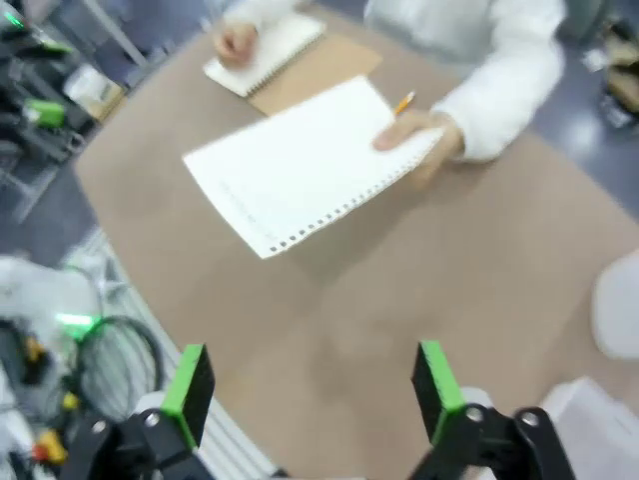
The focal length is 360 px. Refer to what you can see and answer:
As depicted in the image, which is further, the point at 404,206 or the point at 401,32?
the point at 401,32

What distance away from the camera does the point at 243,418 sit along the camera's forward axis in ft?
1.429

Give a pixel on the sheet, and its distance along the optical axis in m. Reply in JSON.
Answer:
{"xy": [305, 166], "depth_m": 0.311}

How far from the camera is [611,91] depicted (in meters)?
1.259

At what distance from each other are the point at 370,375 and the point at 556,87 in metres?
1.792

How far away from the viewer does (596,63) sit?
1403 mm

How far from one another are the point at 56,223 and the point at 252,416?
6.901ft

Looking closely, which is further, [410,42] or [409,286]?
[410,42]

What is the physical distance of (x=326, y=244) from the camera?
0.478m

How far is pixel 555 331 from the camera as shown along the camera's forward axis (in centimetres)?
38.2

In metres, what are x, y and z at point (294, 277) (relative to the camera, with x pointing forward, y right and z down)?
(0.474, -0.034, 0.038)

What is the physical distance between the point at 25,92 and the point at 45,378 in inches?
71.43

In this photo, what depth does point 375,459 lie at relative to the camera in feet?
1.273

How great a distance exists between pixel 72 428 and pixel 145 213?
0.551 meters

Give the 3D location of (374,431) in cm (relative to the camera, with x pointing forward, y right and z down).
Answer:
(39.9, 6.7, 22.2)

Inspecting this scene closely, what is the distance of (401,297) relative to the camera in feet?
1.438

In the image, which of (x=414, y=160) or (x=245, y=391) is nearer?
(x=414, y=160)

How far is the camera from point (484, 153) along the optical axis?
0.413 metres
